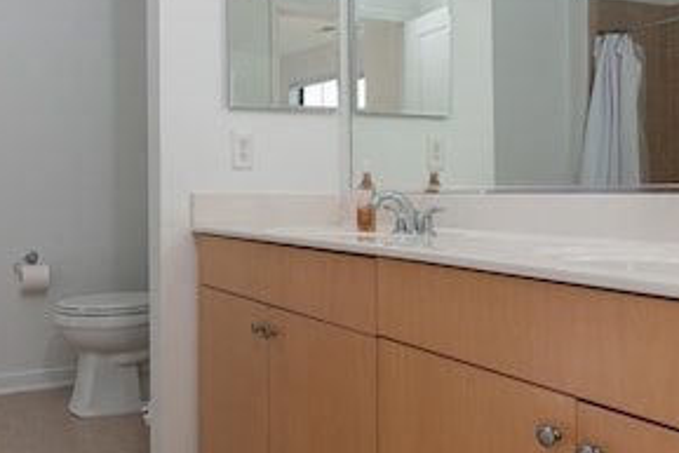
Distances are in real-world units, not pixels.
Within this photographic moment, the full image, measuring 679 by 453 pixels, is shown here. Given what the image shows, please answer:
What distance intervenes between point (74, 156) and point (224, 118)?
136 centimetres

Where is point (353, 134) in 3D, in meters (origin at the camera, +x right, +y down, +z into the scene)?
(0.04, -0.30, 2.30)

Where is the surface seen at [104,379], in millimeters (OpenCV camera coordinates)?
(-949, 609, 2836)

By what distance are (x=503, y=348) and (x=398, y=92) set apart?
1.21 m

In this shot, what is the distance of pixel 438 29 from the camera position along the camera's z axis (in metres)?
2.04

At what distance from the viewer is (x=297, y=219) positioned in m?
2.24

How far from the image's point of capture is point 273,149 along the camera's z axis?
7.30 feet

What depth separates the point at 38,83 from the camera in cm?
308

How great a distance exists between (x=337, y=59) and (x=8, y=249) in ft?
5.77

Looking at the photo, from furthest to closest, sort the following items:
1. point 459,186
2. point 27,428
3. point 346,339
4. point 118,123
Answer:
point 118,123, point 27,428, point 459,186, point 346,339

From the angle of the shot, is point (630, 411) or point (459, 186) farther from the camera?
point (459, 186)

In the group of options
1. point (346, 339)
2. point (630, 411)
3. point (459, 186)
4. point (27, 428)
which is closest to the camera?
point (630, 411)

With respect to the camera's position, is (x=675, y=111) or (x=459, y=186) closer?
(x=675, y=111)

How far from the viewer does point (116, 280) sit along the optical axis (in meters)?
3.32

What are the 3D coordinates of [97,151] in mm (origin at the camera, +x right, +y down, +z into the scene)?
(-1135, -353, 3239)

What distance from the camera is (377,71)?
2.23 metres

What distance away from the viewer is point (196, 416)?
84.5 inches

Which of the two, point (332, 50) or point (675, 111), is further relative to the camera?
point (332, 50)

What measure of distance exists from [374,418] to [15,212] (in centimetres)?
229

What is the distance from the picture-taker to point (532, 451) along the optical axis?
1.06 metres

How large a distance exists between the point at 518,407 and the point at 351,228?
4.03 ft

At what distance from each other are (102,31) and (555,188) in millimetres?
2335

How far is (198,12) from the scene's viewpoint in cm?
208
